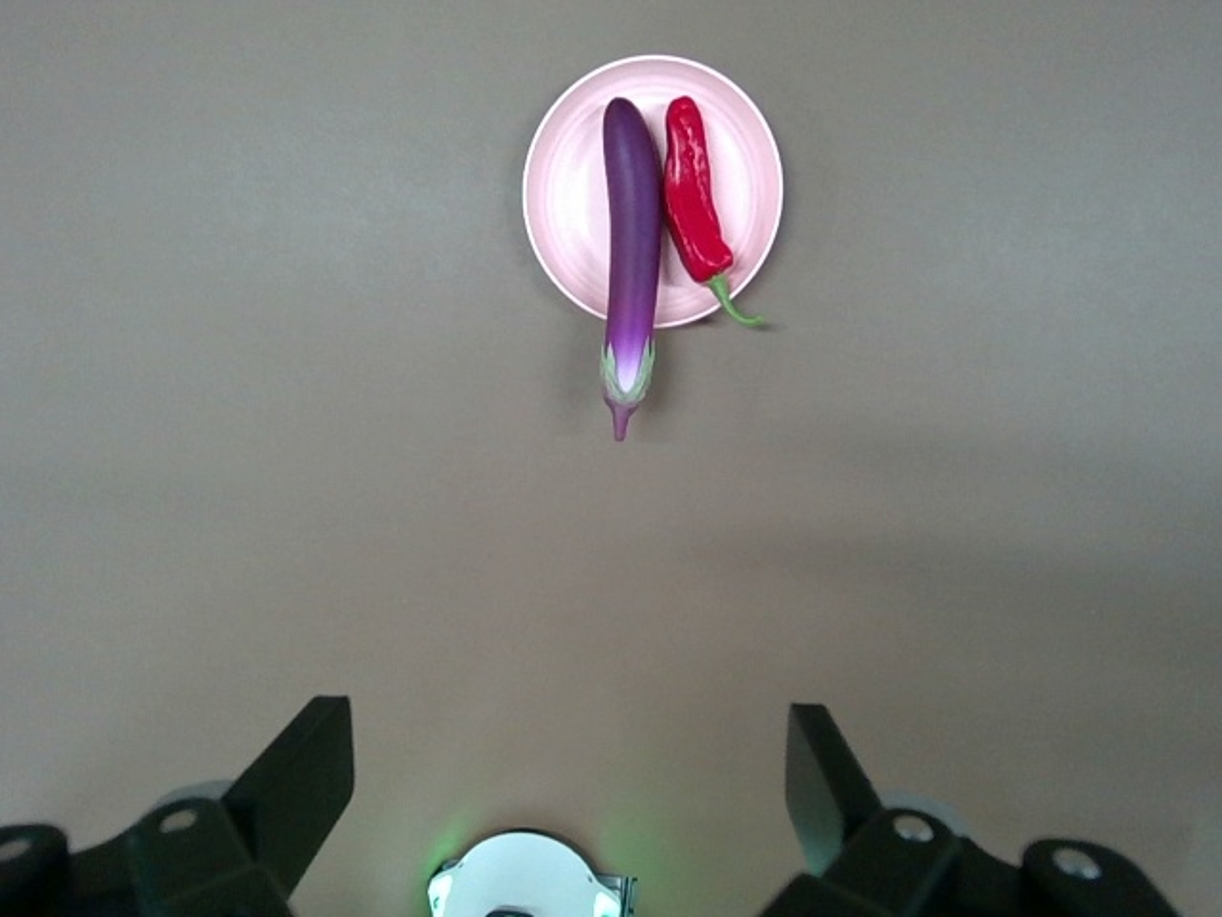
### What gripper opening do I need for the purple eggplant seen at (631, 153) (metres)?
Looks like 0.035 metres.

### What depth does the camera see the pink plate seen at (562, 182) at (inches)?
About 22.8 inches from the camera.

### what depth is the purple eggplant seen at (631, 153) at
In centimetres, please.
The camera is 53.6 centimetres from the purple eggplant seen at (631, 153).

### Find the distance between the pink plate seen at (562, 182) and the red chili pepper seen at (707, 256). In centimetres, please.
My estimate is 13.1 centimetres.

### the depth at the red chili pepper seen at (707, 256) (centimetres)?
The red chili pepper seen at (707, 256) sits about 55.6 centimetres away.

